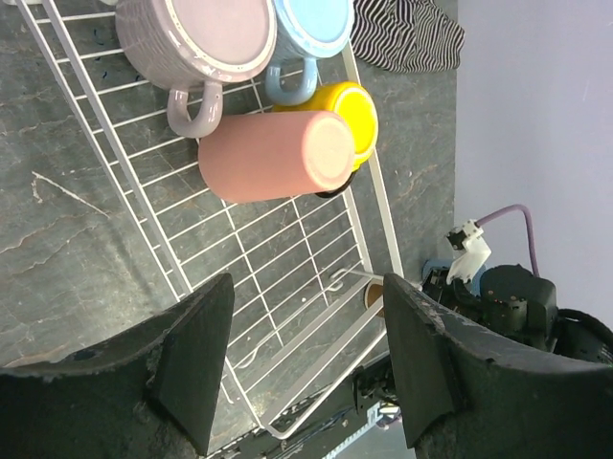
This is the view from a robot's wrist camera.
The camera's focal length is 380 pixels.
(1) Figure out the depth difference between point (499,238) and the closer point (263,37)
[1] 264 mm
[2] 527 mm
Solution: 2
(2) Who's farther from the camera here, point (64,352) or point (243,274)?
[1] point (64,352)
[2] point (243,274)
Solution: 2
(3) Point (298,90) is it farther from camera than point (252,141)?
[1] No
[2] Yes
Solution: 2
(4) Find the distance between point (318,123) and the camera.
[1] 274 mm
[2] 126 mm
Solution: 1
